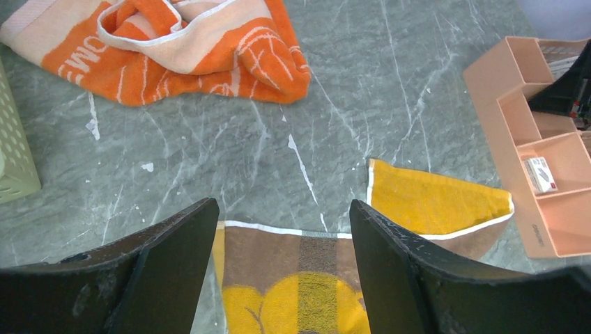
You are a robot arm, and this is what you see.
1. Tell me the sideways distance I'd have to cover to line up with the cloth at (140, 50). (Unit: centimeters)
16.5 left
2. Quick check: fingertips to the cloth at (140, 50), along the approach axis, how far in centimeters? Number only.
22.5
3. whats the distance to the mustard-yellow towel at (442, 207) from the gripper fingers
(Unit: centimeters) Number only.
35.4
